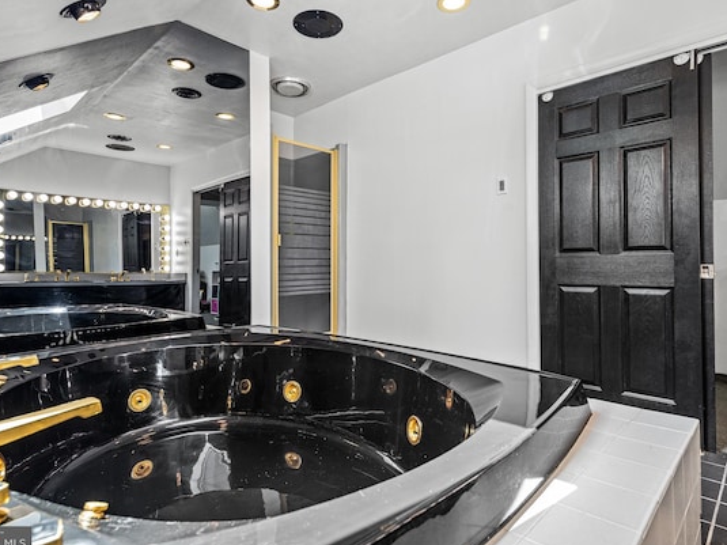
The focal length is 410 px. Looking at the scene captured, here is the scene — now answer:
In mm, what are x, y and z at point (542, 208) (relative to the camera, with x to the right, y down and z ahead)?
(990, -353, 2261)

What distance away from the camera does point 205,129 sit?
2.27 m

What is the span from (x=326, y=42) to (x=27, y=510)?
8.79 feet

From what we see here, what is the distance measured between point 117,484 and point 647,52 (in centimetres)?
270

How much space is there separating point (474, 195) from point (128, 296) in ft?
6.30

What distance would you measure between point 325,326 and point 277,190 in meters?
1.12

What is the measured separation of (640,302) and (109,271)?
7.68 feet

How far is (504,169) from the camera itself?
240cm

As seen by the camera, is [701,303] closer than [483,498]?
No

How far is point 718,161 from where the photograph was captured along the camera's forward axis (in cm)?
320

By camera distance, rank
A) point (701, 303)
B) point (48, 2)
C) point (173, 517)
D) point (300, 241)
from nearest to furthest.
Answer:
point (173, 517), point (48, 2), point (701, 303), point (300, 241)

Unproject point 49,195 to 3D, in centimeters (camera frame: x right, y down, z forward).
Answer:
(-106, -26, 142)

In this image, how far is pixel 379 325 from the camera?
309 centimetres

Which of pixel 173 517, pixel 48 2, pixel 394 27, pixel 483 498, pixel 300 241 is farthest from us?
pixel 300 241

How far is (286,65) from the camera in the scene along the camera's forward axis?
2860 millimetres

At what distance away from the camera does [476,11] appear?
2.23 meters

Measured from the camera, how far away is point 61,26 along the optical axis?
1467 mm

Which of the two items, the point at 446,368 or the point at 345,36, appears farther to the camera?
the point at 345,36

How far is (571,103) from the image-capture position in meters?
2.18

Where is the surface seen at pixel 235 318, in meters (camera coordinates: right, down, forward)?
(-0.75, 0.27, 2.47)

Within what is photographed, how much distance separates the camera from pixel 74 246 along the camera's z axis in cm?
151

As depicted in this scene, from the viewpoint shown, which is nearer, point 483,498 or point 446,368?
point 483,498

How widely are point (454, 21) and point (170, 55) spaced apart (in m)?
1.56
